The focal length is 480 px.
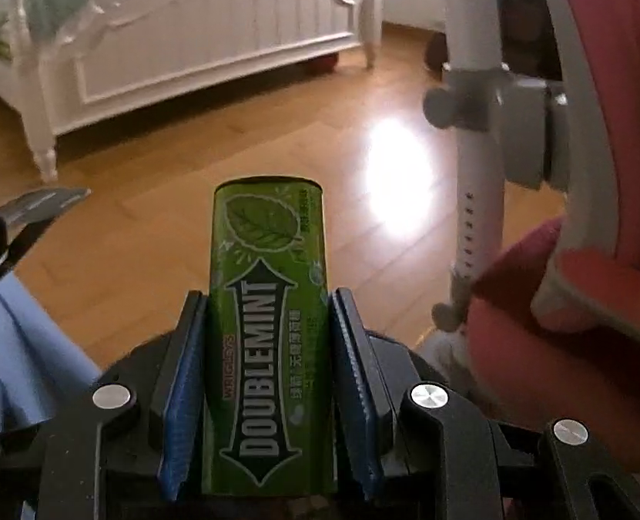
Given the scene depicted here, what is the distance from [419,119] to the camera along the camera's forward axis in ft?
6.24

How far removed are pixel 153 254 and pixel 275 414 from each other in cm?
113.4

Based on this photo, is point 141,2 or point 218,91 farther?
point 218,91

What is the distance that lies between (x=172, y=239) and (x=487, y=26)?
961 mm

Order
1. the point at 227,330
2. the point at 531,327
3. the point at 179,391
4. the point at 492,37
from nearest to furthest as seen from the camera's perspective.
the point at 179,391 → the point at 227,330 → the point at 531,327 → the point at 492,37

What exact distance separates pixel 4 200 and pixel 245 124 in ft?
3.19

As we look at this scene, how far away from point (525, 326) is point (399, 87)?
2.02 metres

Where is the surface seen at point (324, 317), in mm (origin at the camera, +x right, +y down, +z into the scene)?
(1, 14, 112)

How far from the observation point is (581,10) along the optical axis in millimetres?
243

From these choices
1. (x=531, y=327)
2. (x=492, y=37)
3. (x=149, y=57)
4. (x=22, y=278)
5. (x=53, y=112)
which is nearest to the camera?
(x=531, y=327)

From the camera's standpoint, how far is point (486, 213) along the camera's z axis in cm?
58.5

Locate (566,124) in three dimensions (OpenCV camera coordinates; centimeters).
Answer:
(20.0, -10.0, 33.3)

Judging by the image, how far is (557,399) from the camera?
36.8 cm

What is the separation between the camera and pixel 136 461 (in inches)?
2.74

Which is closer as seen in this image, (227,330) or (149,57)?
(227,330)

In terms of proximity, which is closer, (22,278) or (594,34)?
(594,34)

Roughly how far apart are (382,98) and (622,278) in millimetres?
1976

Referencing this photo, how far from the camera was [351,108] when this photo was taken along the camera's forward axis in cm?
198.7

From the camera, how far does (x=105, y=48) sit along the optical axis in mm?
1384

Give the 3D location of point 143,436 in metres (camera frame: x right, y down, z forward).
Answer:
(-0.030, 0.032, 0.076)

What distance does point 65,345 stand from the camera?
0.31m

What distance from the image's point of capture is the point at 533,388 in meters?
0.39

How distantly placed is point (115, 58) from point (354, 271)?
110.6 cm
